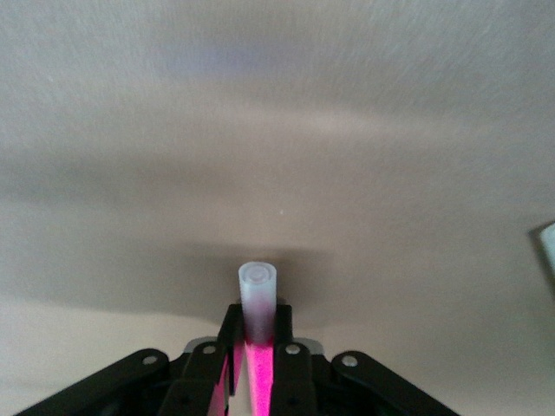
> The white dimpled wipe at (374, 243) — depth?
I can't spot any white dimpled wipe.
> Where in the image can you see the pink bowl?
I don't see any pink bowl in this image.
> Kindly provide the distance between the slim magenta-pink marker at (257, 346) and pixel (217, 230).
Approximately 2.3 inches.
